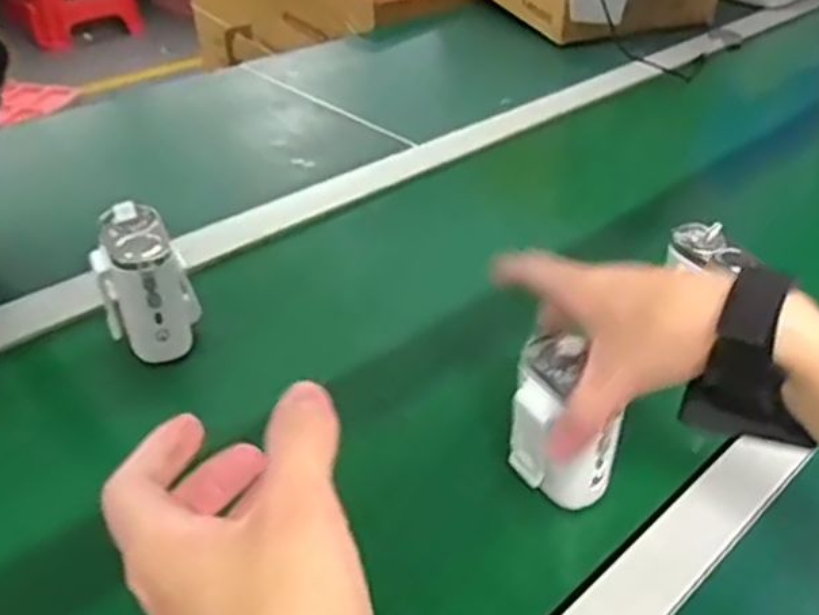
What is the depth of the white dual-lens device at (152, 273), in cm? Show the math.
Edges: (115, 204), (174, 362)
True span ≈ 11.2 cm
Span in pixels = √((174 - 115)² + (362 - 204)²) = 169 px
Focal length ≈ 860 px
Distance from the camera = focal length · true span / span in pixels = 860 · 11.2 / 169 = 57.0 cm
